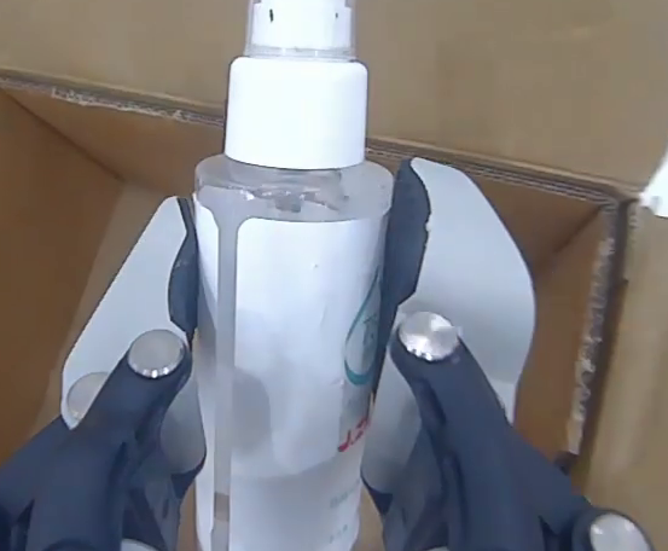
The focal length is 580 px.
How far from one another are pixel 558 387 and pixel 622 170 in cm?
8.3

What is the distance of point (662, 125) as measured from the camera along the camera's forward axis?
18.8 cm

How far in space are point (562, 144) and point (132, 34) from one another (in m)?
0.175

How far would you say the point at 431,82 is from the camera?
202mm

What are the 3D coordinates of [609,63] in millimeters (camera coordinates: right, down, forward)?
(86, -66, 179)

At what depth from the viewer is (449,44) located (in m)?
0.189

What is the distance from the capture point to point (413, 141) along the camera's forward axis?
0.731 feet

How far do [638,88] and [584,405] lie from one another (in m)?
0.107

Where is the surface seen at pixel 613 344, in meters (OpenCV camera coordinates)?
(0.094, 0.024, 0.203)

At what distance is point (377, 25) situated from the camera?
192 millimetres

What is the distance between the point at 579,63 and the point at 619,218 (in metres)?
0.062

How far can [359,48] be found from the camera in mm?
200

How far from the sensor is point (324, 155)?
0.113 meters

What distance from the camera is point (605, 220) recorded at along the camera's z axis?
0.215m

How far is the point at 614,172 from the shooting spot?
0.677 feet

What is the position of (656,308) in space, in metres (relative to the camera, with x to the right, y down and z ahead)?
(0.105, 0.011, 0.196)
